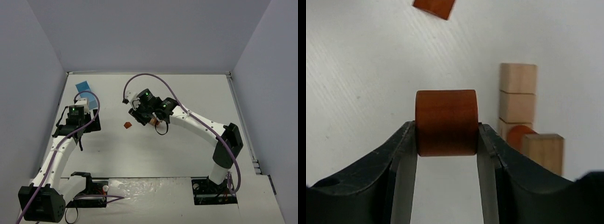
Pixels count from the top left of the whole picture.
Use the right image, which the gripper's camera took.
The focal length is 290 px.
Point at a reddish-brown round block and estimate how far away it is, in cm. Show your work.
Position in the image: (447, 121)
Endpoints: (446, 90), (446, 155)
Apparent span = 155 − 90 = 65 px
Actual span ≈ 3.3 cm
Distance from the camera = focal length × actual span ÷ apparent span = 290 × 3.3 ÷ 65 = 14.7 cm
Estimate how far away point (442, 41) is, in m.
0.31
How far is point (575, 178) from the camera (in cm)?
34.1
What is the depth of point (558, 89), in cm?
32.6
